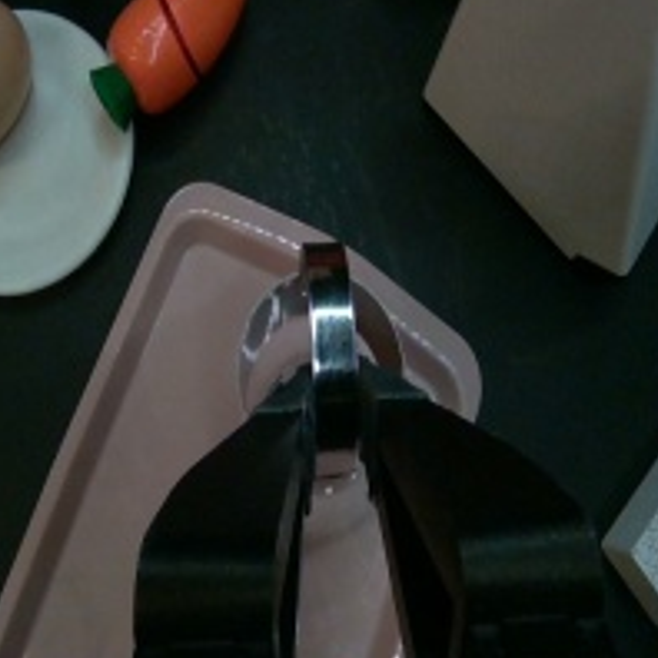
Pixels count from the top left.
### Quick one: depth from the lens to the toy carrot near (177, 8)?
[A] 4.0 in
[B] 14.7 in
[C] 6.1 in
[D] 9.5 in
[D] 9.5 in

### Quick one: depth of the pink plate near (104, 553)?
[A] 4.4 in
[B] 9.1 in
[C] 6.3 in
[B] 9.1 in

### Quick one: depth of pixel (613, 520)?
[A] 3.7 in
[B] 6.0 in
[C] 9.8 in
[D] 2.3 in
[C] 9.8 in

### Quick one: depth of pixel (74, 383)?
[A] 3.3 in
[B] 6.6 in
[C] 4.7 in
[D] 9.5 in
[D] 9.5 in

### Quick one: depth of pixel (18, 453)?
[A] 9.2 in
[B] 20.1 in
[A] 9.2 in

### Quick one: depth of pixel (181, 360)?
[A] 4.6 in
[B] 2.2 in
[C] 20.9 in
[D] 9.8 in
[D] 9.8 in

